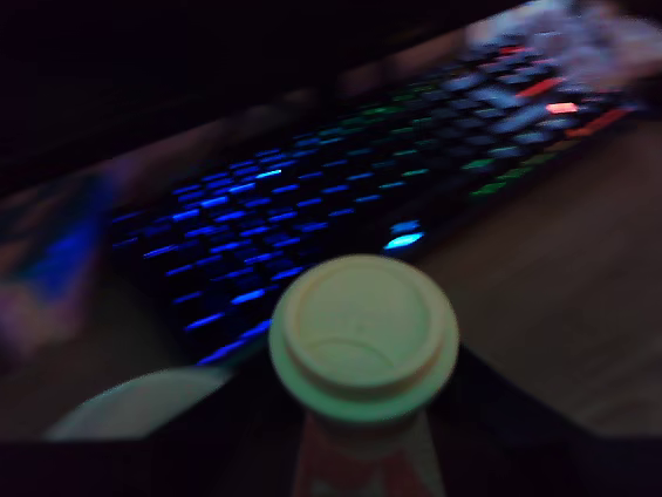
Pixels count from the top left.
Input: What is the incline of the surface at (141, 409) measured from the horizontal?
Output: roughly 77 degrees
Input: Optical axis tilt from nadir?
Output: roughly 46 degrees
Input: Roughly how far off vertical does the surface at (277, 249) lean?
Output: roughly 84 degrees
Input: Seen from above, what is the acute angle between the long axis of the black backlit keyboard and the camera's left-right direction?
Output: roughly 36 degrees
